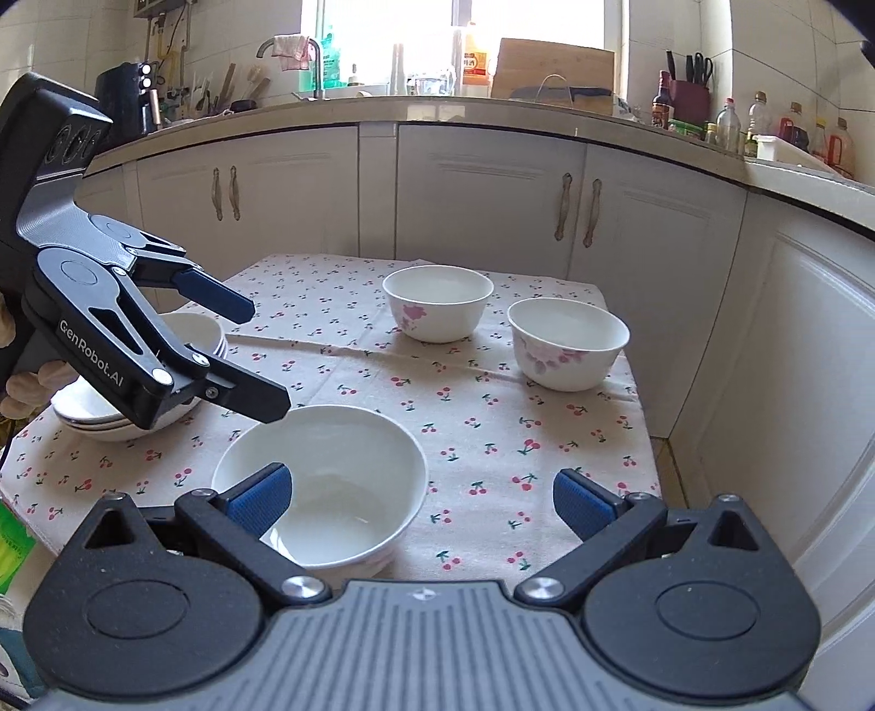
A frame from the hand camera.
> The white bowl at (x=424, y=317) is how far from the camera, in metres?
roughly 0.376 metres
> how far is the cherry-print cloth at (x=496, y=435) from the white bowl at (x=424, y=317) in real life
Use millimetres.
roughly 137 millimetres
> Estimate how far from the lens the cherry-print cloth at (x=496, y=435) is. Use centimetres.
roughly 29.6 centimetres
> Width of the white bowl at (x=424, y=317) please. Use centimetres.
roughly 9.0 centimetres
